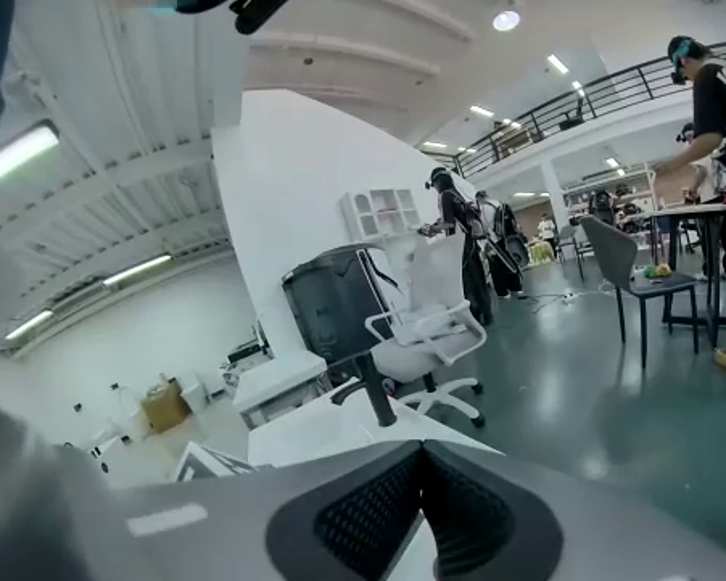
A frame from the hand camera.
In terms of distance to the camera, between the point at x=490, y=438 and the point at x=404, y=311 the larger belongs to the point at x=404, y=311.
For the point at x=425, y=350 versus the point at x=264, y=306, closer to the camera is the point at x=425, y=350.
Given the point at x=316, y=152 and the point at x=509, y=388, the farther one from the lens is the point at x=316, y=152.
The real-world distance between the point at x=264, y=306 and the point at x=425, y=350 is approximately 1.337 metres.
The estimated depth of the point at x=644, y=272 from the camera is 0.746 metres.
